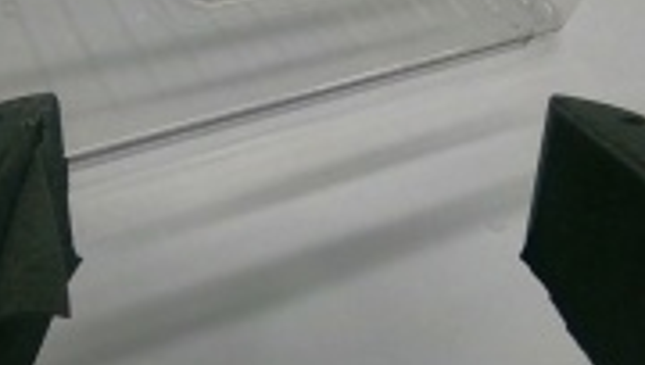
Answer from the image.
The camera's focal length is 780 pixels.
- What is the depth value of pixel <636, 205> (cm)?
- Approx. 8.9 centimetres
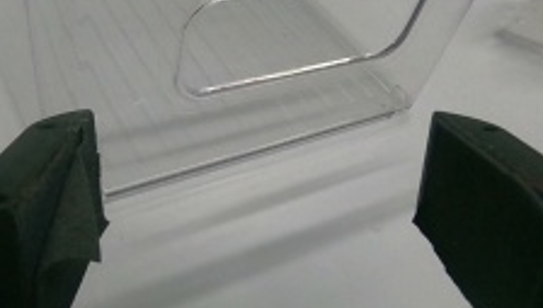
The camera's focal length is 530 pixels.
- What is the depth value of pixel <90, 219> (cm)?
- Approx. 9.8 centimetres
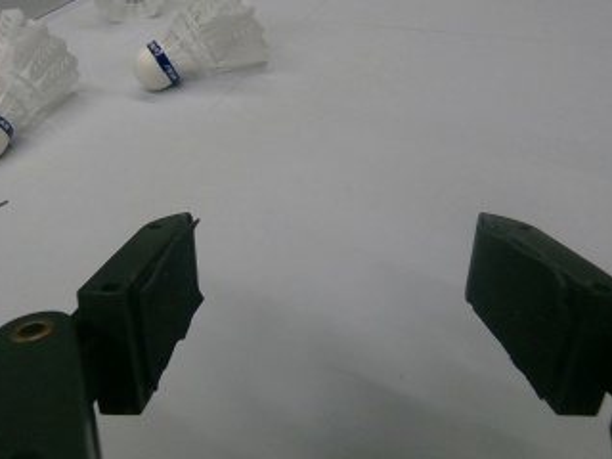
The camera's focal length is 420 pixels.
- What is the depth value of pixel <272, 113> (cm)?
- Approx. 23.1 centimetres
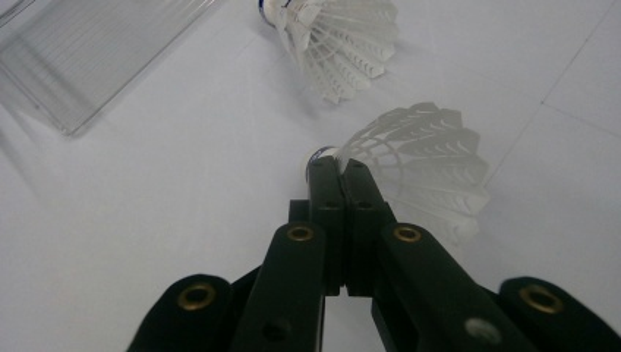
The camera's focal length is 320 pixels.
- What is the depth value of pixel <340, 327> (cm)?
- Approx. 14.8 centimetres
